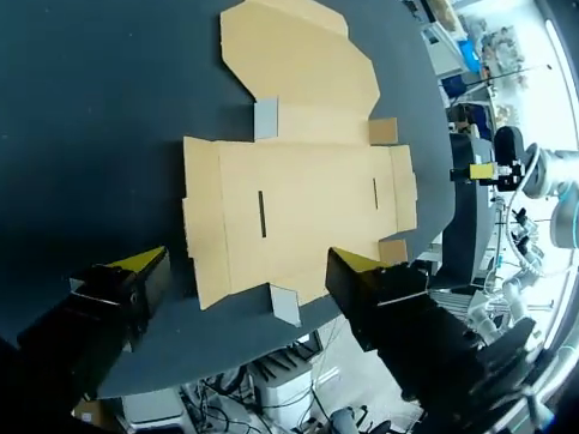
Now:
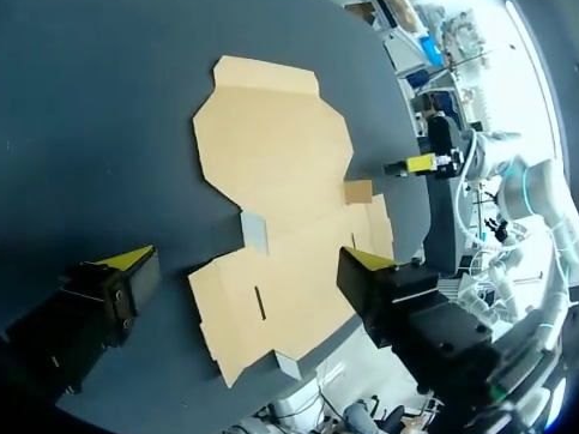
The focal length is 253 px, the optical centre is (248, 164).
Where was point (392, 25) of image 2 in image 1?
[431, 20]
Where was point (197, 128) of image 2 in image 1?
[222, 21]
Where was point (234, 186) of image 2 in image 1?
[252, 78]
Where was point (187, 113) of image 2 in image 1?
[215, 9]
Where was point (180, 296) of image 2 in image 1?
[170, 173]
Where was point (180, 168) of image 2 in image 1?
[200, 49]
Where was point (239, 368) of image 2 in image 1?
[222, 293]
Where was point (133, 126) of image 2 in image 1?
[163, 9]
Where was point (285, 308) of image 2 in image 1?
[291, 233]
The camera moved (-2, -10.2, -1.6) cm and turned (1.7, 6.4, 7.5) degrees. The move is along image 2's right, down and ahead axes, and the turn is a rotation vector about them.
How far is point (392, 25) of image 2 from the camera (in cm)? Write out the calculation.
Match in image 1: (431, 20)
Lens distortion: too large to triangulate
Estimated depth ≈ 103.4 cm
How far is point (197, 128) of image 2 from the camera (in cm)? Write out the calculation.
Match in image 1: (222, 21)
Lens distortion: too large to triangulate
Estimated depth ≈ 25.3 cm
